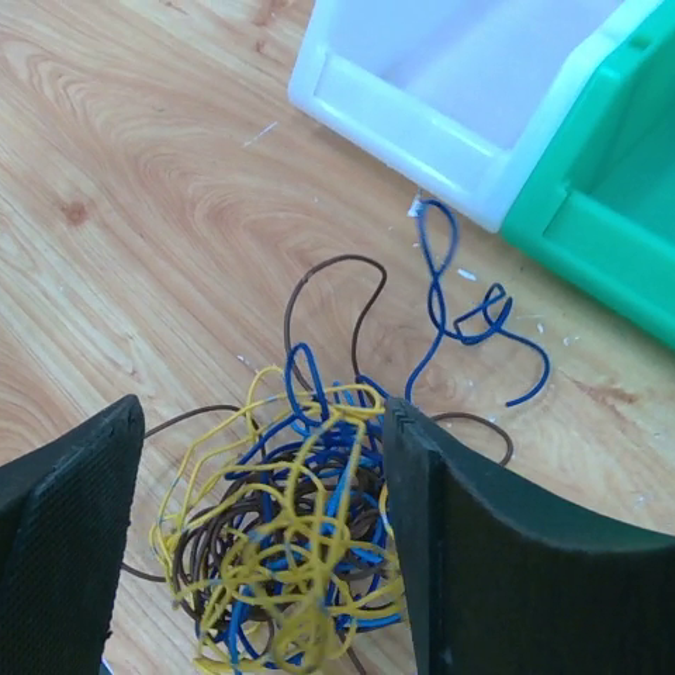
<question>how far the white plastic bin @ (445, 80) from gripper fingers
Report lengths in cm.</question>
<answer>About 23.6 centimeters.</answer>
